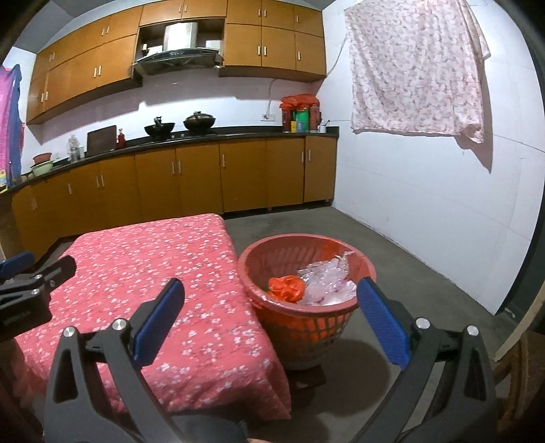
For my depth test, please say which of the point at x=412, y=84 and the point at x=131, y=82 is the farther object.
point at x=131, y=82
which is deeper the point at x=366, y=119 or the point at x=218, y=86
point at x=218, y=86
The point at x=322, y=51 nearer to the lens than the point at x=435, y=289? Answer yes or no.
No
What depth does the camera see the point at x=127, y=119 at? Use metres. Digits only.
1.66
